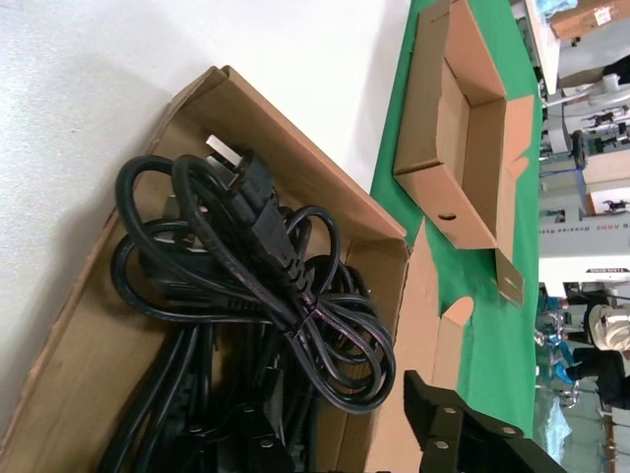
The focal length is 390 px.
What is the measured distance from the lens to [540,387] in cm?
348.8

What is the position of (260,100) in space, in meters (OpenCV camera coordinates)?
(-0.029, -0.071, 0.198)

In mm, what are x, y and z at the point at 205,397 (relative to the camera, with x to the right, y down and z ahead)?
(-58, 82, 198)

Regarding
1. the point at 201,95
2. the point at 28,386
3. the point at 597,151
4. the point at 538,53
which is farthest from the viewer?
the point at 597,151

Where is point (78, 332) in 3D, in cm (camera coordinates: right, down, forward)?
(-10.9, 4.3, 17.5)

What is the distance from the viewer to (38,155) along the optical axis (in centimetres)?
17.1

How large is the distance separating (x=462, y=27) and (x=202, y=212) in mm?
447

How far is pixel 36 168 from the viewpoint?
0.17 metres

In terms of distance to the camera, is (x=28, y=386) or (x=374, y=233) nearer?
(x=28, y=386)

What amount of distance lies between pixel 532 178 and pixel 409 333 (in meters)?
0.64

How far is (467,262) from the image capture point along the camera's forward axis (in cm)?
52.6

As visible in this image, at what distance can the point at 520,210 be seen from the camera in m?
0.74

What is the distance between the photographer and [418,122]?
0.38 metres

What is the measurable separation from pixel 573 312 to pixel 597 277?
7.861 ft

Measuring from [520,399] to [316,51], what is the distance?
63.2 centimetres

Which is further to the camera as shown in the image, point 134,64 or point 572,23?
point 572,23

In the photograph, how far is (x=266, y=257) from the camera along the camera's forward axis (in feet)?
0.59

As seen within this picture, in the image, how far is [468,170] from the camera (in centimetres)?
53.7

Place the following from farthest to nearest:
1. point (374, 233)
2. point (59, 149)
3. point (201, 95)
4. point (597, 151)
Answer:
point (597, 151), point (374, 233), point (201, 95), point (59, 149)

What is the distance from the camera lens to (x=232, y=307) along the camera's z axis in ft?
0.66

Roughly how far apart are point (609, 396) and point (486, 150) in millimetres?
4052

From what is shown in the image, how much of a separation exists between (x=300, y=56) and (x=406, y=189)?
0.17 metres
